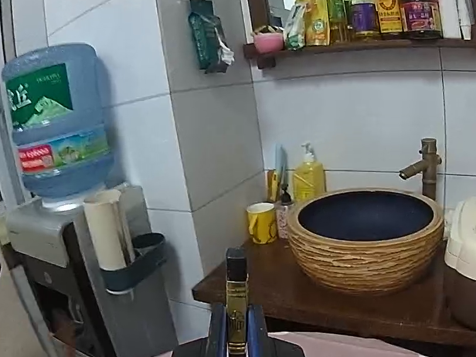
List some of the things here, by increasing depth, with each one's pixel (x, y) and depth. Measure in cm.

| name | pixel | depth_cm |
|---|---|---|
| blue water jug | [60, 138] | 76.1 |
| brown round wash basin | [346, 204] | 96.3 |
| yellow soap dispenser | [308, 177] | 105.7 |
| yellow mug | [261, 217] | 106.7 |

